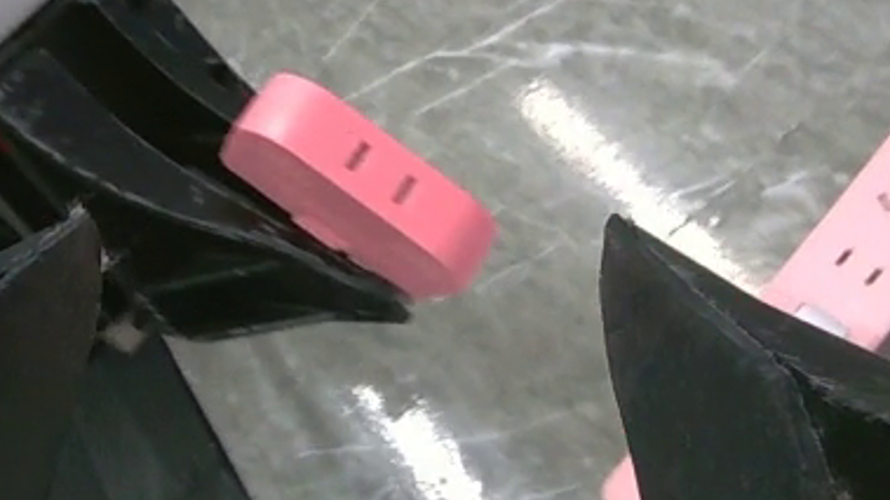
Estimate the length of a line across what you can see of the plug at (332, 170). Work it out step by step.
Real span ≈ 6.3 cm
Endpoints: (247, 108), (474, 275)
Apparent span = sqrt((474 - 247)^2 + (275 - 108)^2) = 282 px
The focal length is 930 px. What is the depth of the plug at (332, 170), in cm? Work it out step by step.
Distance from the camera = focal length * real span / apparent span = 930 * 6.3 / 282 = 20.8 cm
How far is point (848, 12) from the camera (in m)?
0.432
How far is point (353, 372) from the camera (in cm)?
45.9
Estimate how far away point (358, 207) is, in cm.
20.4
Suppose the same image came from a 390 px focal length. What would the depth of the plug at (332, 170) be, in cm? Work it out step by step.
Distance from the camera = focal length * real span / apparent span = 390 * 6.3 / 282 = 8.7 cm
